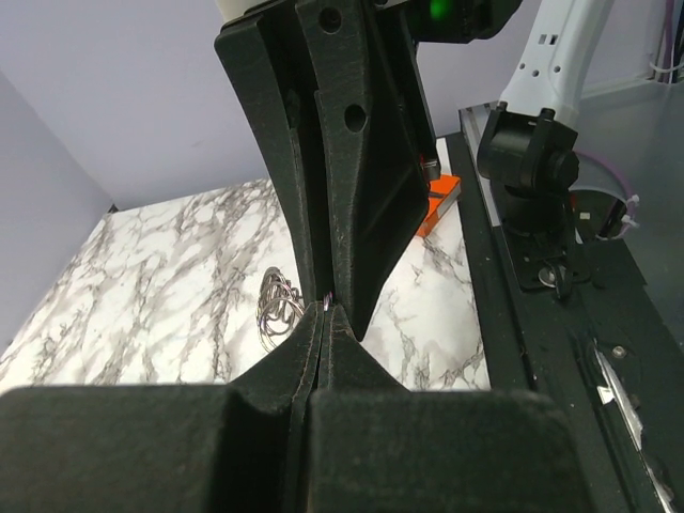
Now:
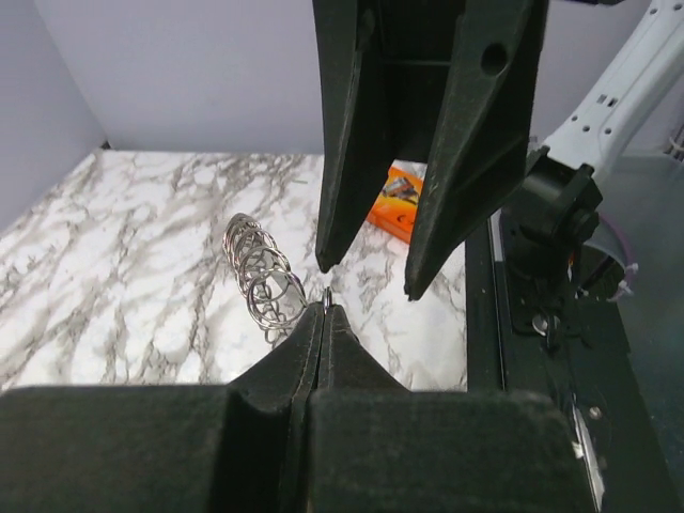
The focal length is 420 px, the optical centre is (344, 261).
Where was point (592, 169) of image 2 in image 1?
[552, 111]
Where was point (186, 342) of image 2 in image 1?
[210, 371]
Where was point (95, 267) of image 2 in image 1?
[119, 321]
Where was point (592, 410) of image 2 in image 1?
[616, 350]
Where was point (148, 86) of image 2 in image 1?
[136, 144]
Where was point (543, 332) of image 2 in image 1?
[552, 285]
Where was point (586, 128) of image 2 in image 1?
[535, 73]
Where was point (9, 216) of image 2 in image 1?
[38, 292]
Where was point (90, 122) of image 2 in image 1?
[94, 191]
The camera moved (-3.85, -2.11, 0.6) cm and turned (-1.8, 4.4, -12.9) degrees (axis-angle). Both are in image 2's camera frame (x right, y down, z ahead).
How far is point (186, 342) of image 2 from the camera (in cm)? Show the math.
In image 1: (210, 371)
Lens distortion: small
Corrected for the turn = (210, 371) rotated by (1.8, -4.4, 12.9) degrees = (154, 323)
Shift in x = 154 - 186 = -32 px
Pixels from centre = 154 - 344 = -190 px
Depth = (focal length * move right - pixels from centre * move ahead) / shift = (420 * (-3.85) - (-190) * 0.6) / (-32) = (-1617 - (-114)) / (-32) = -1503 / (-32) = 47.0 cm
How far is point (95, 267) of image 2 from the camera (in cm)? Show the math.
In image 1: (119, 321)
Lens distortion: small
Corrected for the turn = (119, 321) rotated by (1.8, -4.4, 12.9) degrees = (70, 253)
Shift in x = 70 - 95 = -25 px
Pixels from centre = 70 - 344 = -274 px
Depth = (focal length * move right - pixels from centre * move ahead) / shift = (420 * (-3.85) - (-274) * 0.6) / (-25) = (-1617 - (-164.4)) / (-25) = -1452.6 / (-25) = 58.1 cm
